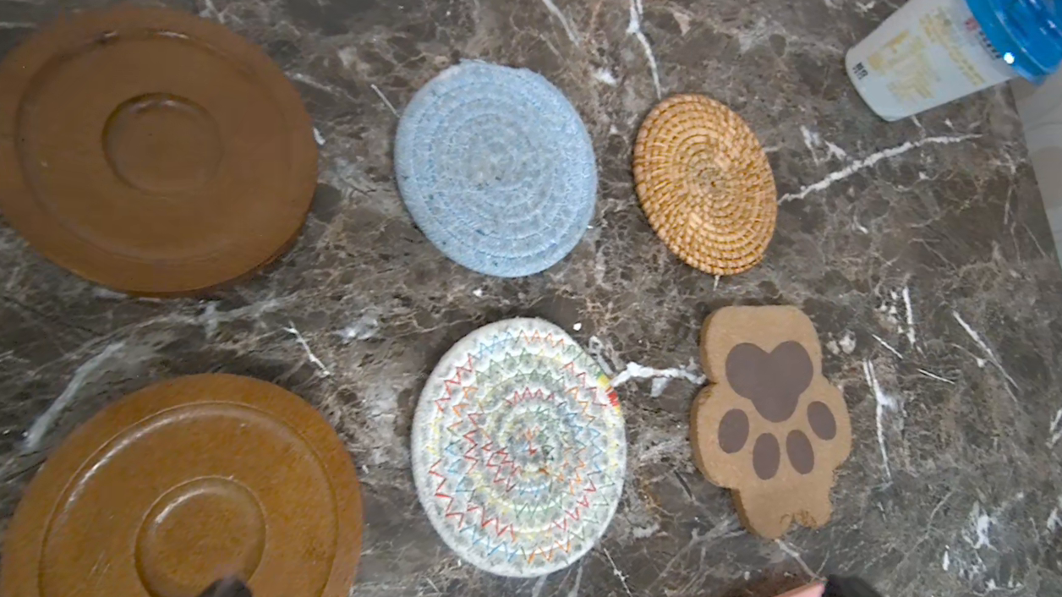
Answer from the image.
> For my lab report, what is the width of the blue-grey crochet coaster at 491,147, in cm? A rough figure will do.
About 10 cm across.
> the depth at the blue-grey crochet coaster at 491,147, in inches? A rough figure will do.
The blue-grey crochet coaster at 491,147 sits about 11 in away.
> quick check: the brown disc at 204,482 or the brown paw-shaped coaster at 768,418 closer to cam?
That's the brown disc.
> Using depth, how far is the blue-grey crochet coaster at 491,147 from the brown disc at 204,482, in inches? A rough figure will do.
Roughly 7 in in a straight line.
